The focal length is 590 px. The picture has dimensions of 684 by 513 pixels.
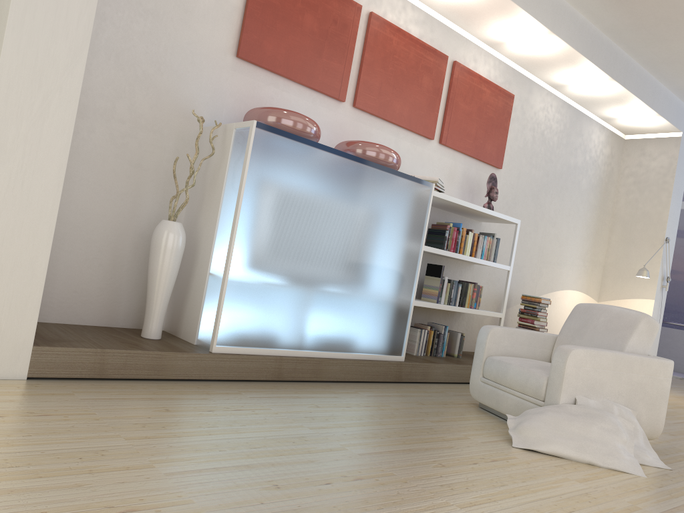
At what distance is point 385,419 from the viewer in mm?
3285

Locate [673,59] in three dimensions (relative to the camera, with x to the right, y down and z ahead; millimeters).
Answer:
(3515, -2085, 6279)

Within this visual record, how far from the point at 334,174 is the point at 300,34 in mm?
1240

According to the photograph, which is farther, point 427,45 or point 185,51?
point 427,45

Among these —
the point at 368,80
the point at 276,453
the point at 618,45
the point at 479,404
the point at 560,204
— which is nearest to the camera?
the point at 276,453

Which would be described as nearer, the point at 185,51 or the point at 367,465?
the point at 367,465

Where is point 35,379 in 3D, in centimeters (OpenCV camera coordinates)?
(-147, 59, 284)

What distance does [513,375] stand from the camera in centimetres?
379

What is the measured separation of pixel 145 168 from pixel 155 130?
255 mm

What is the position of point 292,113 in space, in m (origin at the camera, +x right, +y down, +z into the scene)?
(-0.32, -0.92, 3.82)

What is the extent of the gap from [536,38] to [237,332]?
4038 millimetres

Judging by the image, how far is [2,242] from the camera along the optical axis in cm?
269

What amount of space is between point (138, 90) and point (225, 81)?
628mm

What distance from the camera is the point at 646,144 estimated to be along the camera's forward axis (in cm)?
778

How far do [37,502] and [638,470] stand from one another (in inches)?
111

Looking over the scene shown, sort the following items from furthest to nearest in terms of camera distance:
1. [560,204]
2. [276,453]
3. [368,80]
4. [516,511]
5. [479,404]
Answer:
1. [560,204]
2. [368,80]
3. [479,404]
4. [276,453]
5. [516,511]

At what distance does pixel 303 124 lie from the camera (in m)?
3.83

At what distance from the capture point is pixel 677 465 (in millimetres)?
3420

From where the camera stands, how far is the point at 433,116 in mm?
5454

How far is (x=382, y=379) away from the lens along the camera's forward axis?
14.4ft

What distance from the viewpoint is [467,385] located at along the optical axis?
499 centimetres

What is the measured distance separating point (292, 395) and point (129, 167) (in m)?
1.74

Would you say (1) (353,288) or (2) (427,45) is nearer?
(1) (353,288)
